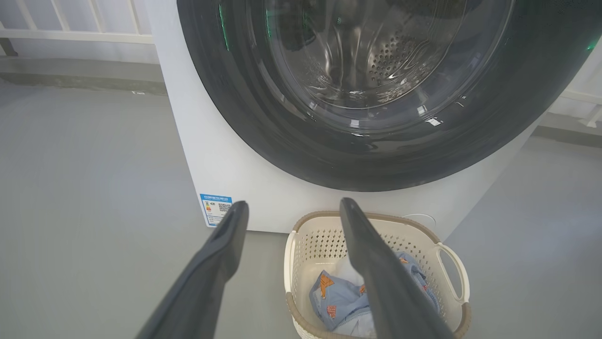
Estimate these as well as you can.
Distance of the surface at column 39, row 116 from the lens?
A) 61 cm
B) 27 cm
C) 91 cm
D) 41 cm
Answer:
C) 91 cm
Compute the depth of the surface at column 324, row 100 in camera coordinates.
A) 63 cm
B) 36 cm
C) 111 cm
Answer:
B) 36 cm
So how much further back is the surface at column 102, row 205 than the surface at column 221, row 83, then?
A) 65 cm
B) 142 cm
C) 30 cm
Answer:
C) 30 cm
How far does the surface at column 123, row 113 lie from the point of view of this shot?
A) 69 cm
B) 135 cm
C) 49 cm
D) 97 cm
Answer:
D) 97 cm
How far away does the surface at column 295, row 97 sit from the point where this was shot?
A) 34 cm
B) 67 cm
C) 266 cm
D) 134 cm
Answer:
A) 34 cm
